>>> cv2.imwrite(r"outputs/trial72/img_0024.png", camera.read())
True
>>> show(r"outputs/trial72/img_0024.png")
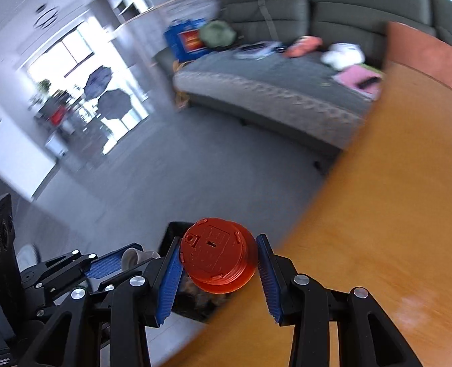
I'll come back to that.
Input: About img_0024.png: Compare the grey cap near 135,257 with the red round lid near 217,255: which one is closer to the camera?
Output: The closer one is the red round lid.
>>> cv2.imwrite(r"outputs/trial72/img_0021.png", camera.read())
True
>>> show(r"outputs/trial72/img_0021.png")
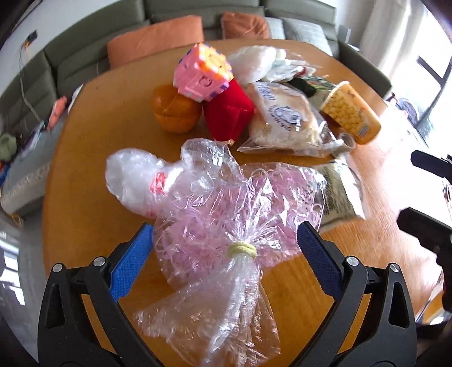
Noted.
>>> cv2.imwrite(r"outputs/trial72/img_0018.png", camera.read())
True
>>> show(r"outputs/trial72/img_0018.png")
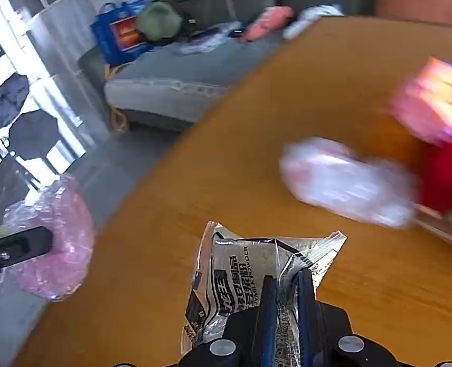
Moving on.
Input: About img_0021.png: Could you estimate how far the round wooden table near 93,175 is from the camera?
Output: Approximately 0.17 m.
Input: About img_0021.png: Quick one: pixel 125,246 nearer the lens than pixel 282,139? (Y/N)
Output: Y
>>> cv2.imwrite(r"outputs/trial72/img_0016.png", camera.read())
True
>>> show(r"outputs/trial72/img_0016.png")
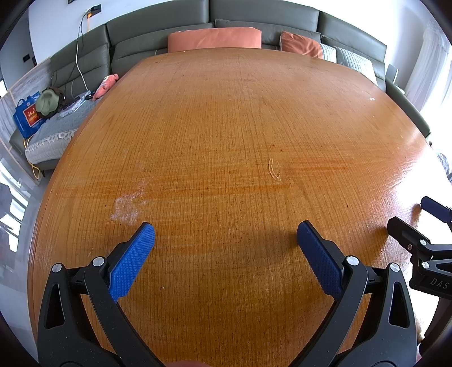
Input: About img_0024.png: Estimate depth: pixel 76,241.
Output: The depth is 1.28 m.
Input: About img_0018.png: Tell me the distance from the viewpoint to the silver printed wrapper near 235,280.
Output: Maybe 0.13 m.
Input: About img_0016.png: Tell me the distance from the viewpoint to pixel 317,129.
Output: Somewhere near 0.18 m.
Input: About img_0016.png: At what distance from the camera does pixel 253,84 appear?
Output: 0.24 m, roughly.
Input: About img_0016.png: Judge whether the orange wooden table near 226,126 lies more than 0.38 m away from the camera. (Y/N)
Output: N
